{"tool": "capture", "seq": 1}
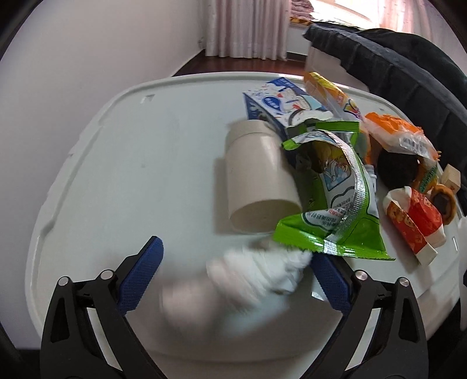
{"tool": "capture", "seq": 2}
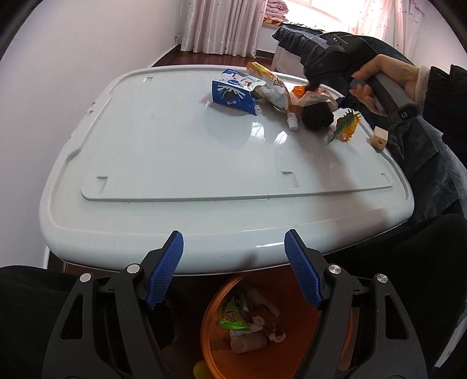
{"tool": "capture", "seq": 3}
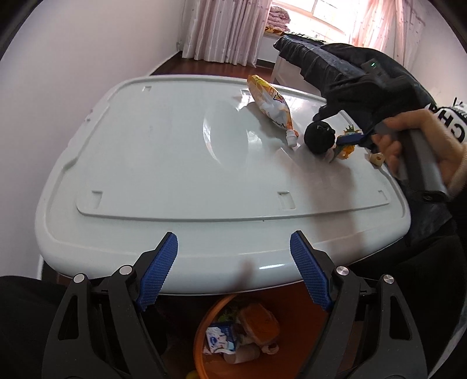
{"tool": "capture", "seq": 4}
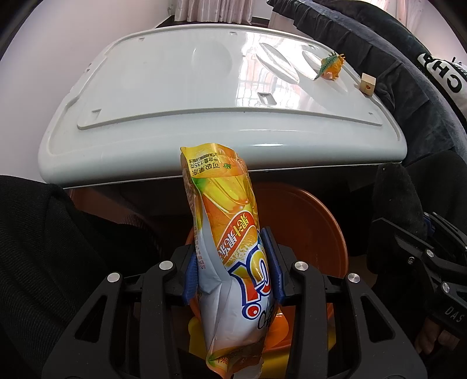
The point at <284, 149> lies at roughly 175 mm from the camera.
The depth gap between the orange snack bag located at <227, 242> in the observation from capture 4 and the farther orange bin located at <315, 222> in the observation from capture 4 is 182 mm.
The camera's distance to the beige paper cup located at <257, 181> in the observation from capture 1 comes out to 104 mm.
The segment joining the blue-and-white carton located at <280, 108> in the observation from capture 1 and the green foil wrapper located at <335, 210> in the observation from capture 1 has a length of 103 mm.
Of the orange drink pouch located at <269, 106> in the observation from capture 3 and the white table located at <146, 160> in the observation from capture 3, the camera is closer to the white table.
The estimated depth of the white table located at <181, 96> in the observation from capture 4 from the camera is 191 mm.
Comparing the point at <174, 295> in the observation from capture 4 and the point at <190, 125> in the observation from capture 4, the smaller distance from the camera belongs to the point at <174, 295> in the observation from capture 4.
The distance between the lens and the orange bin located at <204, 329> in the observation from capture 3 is 174 mm.
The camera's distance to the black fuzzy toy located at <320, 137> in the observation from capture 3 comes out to 263 mm.
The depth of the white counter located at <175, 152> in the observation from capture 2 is 210 mm.
